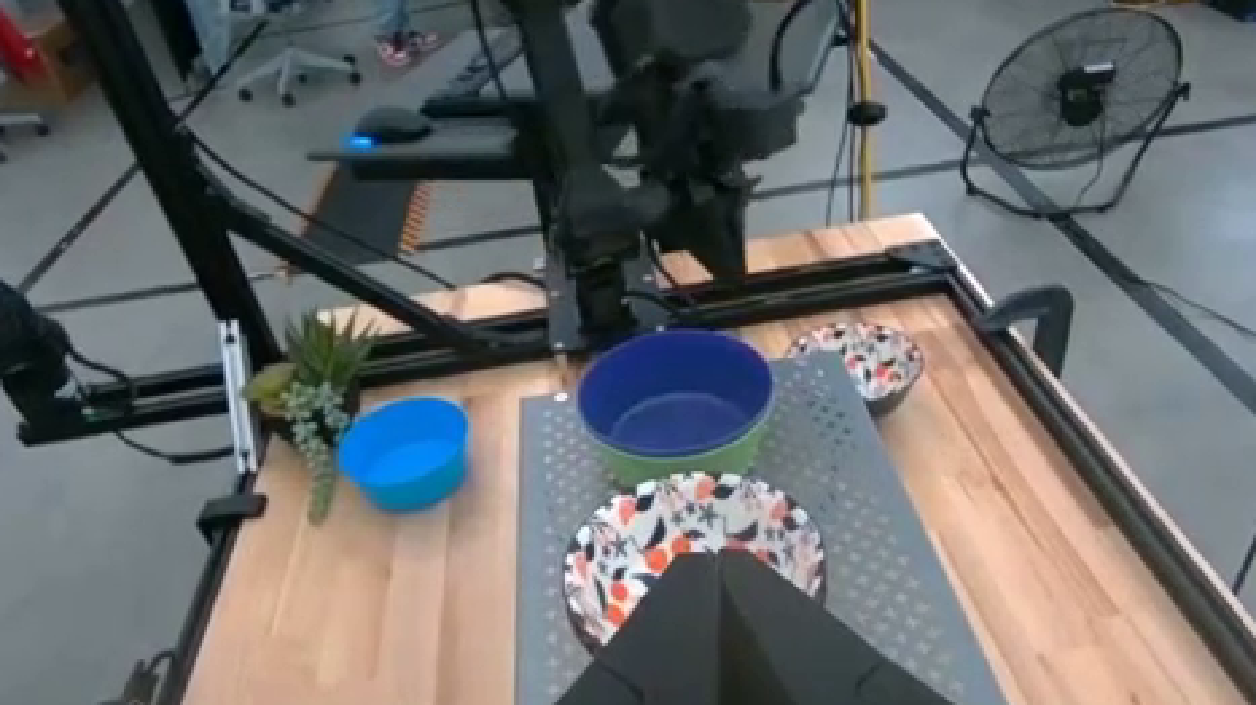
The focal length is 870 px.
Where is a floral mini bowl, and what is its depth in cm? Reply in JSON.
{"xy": [689, 512], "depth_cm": 43.4}
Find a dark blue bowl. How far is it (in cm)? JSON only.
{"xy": [673, 394], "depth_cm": 58.8}
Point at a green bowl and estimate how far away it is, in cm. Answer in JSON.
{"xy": [654, 469], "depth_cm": 48.3}
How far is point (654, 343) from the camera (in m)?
0.57
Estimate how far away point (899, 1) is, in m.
4.57
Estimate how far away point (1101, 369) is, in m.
2.13
